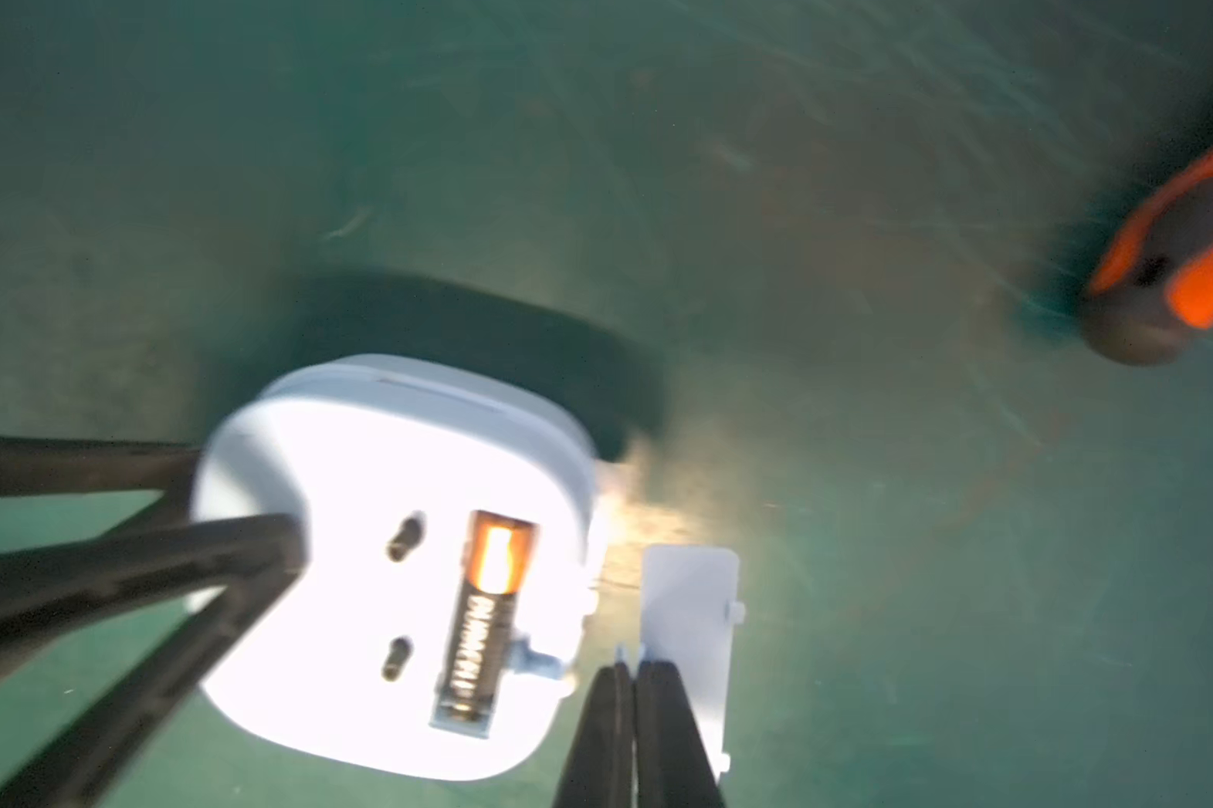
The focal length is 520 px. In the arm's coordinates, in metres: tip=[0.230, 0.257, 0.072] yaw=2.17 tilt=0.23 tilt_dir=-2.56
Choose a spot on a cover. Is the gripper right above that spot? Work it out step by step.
Cover: pixel (692, 610)
Spot straight below the gripper: (631, 530)
Gap right in the image ≈ 0.009 m
Gap up in the image ≈ 0.016 m (measured in the arm's xy plane; from this camera angle, the point appears below the landing spot)
Image right, in the arm's axes = (cos(yaw), sin(yaw)) = (cos(2.17), sin(2.17)) = (-0.564, 0.826)
Image up, in the arm's axes = (-sin(yaw), cos(yaw)) = (-0.826, -0.564)
Move = gap right × image right + gap up × image up = 0.009 × (-0.564, 0.826) + 0.016 × (-0.826, -0.564) = (-0.018, -0.002) m
Goal = tip + move = (0.230, 0.257) + (-0.018, -0.002) = (0.212, 0.255) m
Length of the move = √((-0.018)² + (-0.002)²) = 0.018 m
Lined up (within 0.02 m)? 0.018 < 0.02, so yes
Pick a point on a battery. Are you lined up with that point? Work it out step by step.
Battery: pixel (484, 610)
Spot straight below the gripper: (631, 530)
Gap right in the image ≈ -0.035 m
Gap up in the image ≈ 0.002 m
Image right, in the arm's axes = (cos(yaw), sin(yaw)) = (cos(2.17), sin(2.17)) = (-0.564, 0.826)
Image up, in the arm's axes = (-sin(yaw), cos(yaw)) = (-0.826, -0.564)
Move = gap right × image right + gap up × image up = -0.035 × (-0.564, 0.826) + 0.002 × (-0.826, -0.564) = (0.018, -0.030) m
Goal = tip + move = (0.230, 0.257) + (0.018, -0.030) = (0.248, 0.227) m
Length of the move = √(0.018² + (-0.030)²) = 0.035 m
Lined up (within 0.02 m)? 0.035 ≥ 0.02, so no
